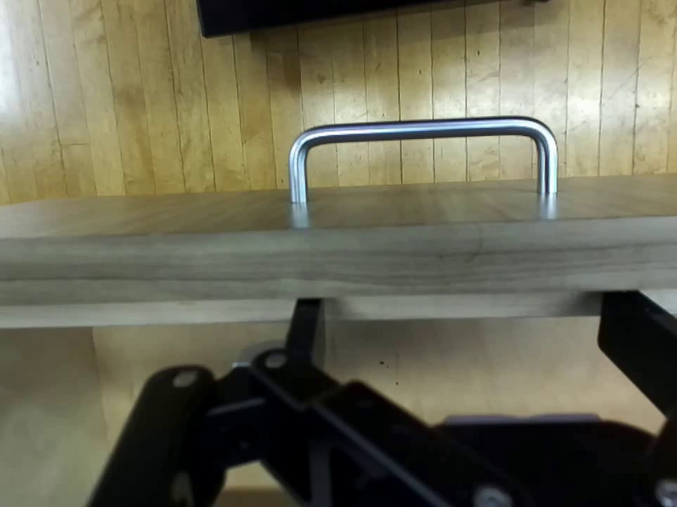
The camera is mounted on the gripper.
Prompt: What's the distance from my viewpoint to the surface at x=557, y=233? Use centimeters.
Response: 13.8

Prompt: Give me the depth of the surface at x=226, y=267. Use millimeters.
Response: 151

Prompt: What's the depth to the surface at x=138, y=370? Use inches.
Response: 11.0

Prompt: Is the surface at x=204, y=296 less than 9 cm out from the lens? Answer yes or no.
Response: no

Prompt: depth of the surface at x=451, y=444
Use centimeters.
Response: 7.9

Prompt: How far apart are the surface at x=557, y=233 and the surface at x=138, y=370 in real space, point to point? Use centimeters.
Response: 22.8

